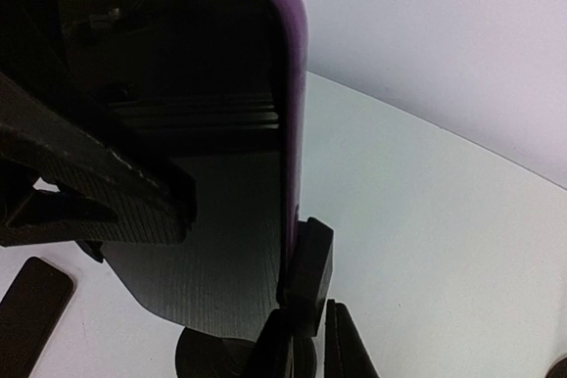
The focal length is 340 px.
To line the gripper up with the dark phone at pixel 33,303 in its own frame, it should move 26 centimeters left and 14 centimeters down.
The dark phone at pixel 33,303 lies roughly 31 centimeters from the fingertips.
